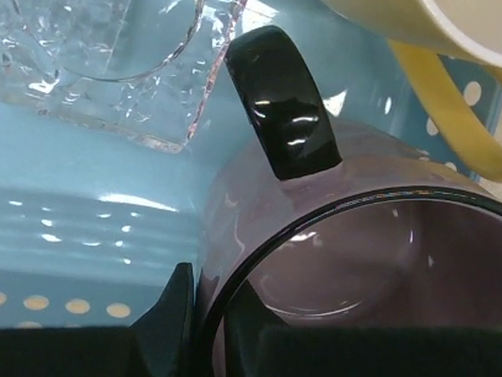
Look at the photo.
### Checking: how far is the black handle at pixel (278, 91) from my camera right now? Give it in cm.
10.9 centimetres

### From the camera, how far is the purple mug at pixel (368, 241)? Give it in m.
0.165 metres

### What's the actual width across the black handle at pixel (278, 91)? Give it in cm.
1.5 centimetres

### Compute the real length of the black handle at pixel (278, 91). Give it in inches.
1.3 inches

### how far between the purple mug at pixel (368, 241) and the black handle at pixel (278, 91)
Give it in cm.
7.8 centimetres

